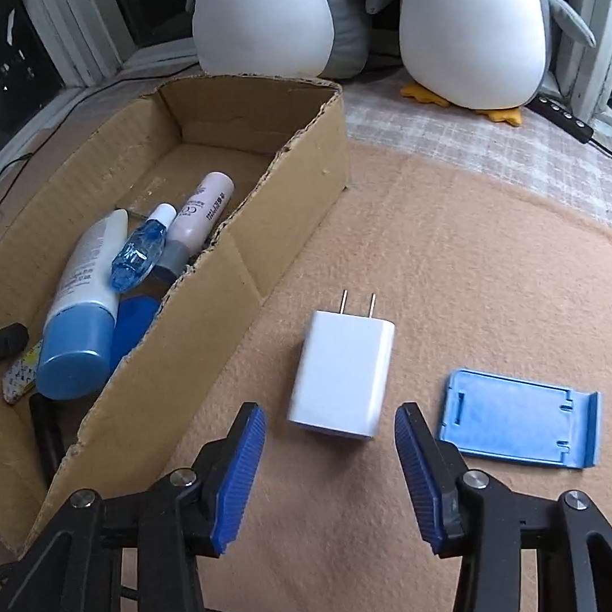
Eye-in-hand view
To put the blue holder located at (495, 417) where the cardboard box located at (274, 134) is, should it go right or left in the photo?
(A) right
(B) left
(B) left

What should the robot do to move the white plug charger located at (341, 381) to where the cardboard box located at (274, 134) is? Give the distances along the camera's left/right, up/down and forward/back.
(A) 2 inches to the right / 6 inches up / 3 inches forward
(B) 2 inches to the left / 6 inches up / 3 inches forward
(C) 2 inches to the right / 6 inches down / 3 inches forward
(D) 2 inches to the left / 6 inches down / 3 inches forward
(B) 2 inches to the left / 6 inches up / 3 inches forward

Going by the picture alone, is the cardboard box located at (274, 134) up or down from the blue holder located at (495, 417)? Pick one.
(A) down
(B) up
(B) up

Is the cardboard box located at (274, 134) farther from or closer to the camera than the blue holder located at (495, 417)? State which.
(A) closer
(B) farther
(B) farther

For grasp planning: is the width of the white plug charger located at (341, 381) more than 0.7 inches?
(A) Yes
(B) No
(A) Yes

